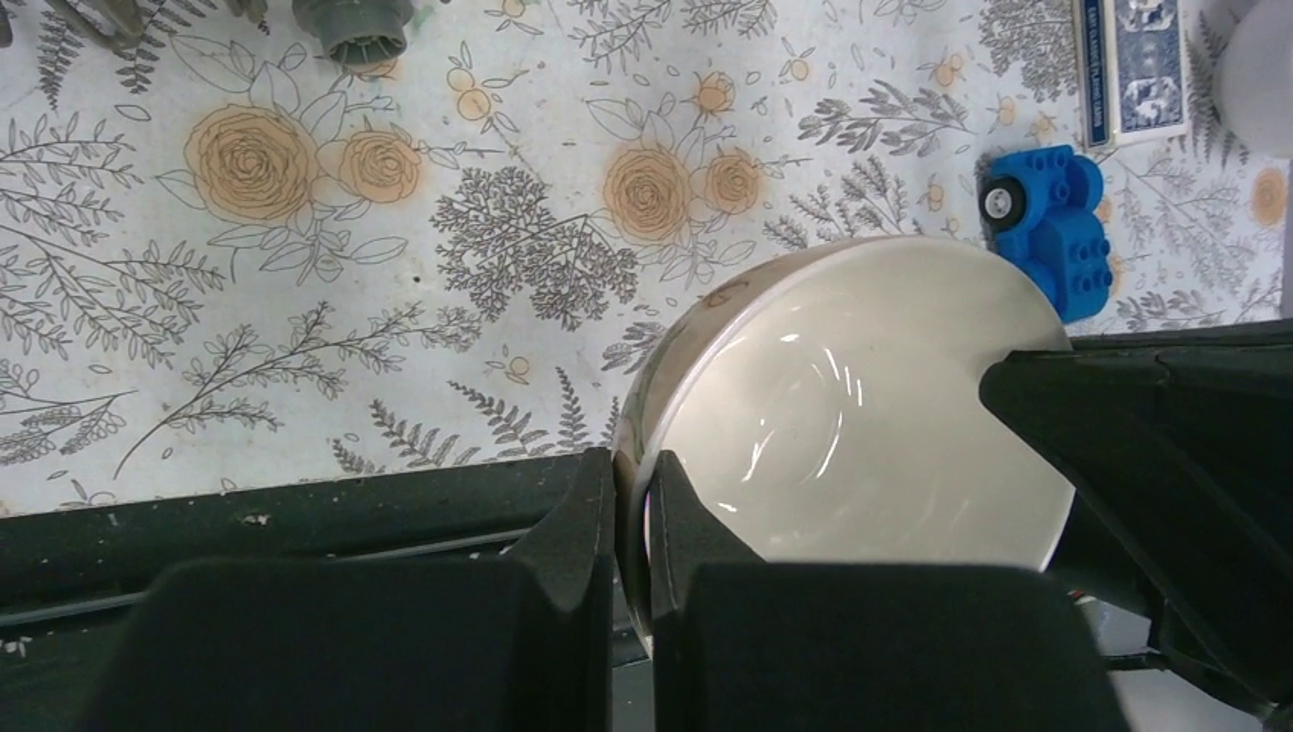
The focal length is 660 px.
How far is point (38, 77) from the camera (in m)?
0.201
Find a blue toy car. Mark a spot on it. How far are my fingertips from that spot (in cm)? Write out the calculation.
Where the fingertips would meet: pixel (639, 456), depth ≈ 14.9 cm
Blue toy car: pixel (1039, 197), depth ≈ 32.3 cm
Ahead = object depth - fingertip depth = 32.3 - 14.9 = 17.4 cm
Right of the fingertips ≈ 19.6 cm
Down from the fingertips ≈ -10.6 cm
Total distance = sqrt(ahead^2 + right^2 + down^2) = sqrt(17.4^2 + 19.6^2 + (-10.6)^2) = 28.3 cm
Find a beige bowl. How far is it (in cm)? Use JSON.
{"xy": [805, 392], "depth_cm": 18.4}
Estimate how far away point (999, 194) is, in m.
0.339
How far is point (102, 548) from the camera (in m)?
0.219
